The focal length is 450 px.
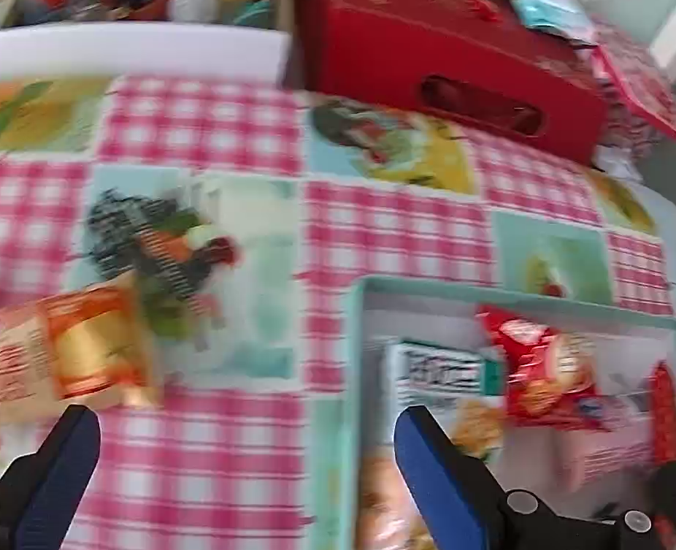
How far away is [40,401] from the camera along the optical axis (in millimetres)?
149

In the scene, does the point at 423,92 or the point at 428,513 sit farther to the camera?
the point at 423,92

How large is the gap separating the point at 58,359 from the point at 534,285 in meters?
0.278

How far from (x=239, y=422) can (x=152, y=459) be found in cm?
4.4

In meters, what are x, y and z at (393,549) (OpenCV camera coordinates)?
(0.027, 0.106, 0.152)

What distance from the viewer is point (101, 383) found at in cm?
16.3

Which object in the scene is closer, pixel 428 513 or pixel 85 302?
pixel 428 513

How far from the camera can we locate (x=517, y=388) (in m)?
0.197

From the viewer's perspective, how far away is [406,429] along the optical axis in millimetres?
112

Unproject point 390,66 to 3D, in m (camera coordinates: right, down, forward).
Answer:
(0.053, -0.180, 0.362)

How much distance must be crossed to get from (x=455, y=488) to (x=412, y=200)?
215 millimetres

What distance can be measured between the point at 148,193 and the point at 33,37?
0.170 metres

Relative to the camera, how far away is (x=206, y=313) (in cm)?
21.4

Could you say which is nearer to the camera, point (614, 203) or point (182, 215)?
point (182, 215)

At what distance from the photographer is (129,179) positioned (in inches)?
9.08

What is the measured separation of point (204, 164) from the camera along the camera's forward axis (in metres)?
0.248

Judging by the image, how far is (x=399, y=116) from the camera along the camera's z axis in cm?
31.5

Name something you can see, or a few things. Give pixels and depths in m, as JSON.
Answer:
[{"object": "pink checked cloth", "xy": [174, 522], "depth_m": 0.163}]
